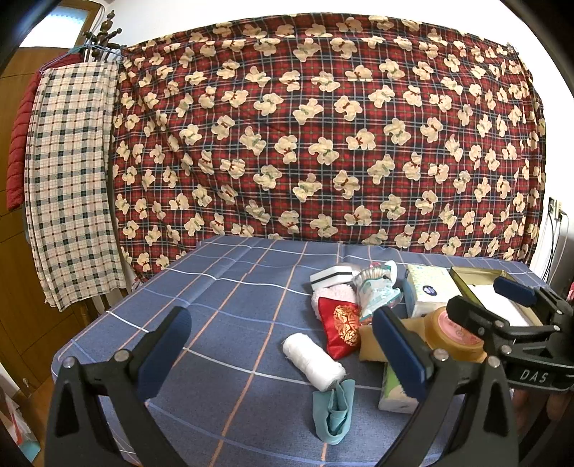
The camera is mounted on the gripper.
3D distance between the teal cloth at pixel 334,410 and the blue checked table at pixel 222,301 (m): 0.250
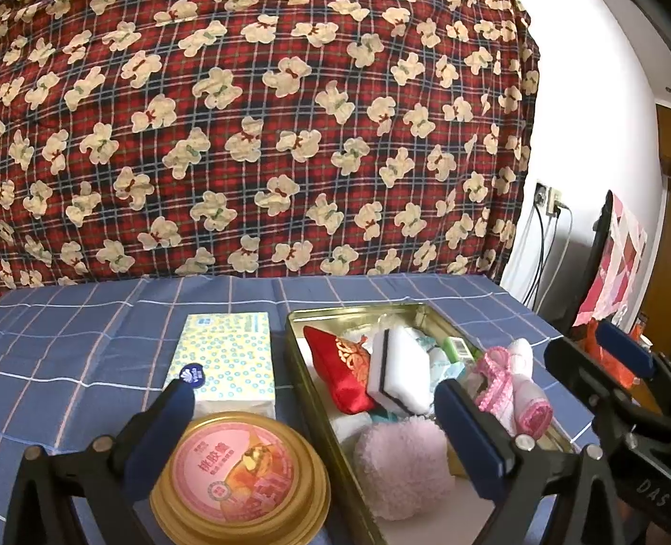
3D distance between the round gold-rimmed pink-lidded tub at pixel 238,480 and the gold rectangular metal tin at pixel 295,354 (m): 0.143
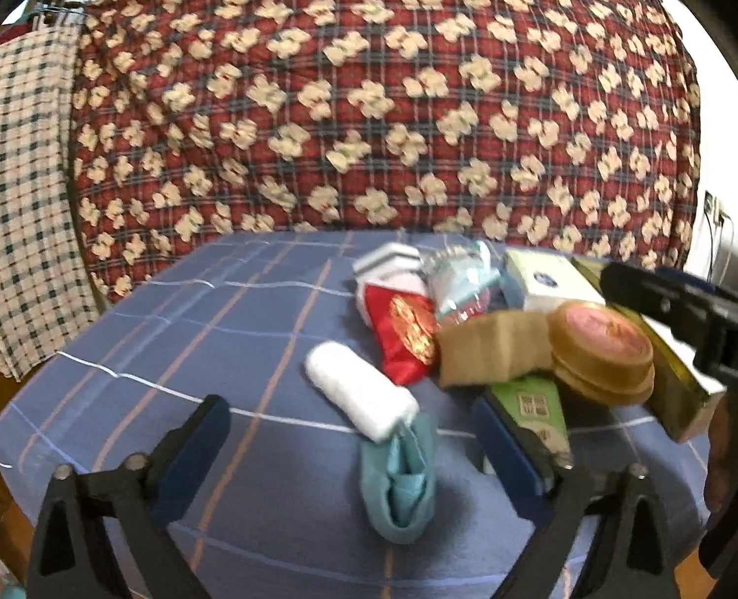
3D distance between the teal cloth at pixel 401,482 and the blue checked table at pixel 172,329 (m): 0.261
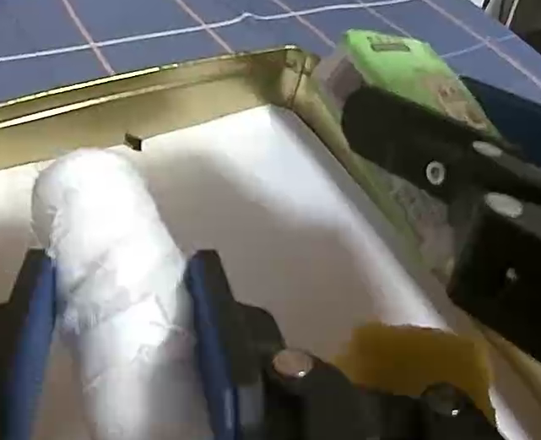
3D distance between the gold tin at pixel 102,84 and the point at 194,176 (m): 0.065
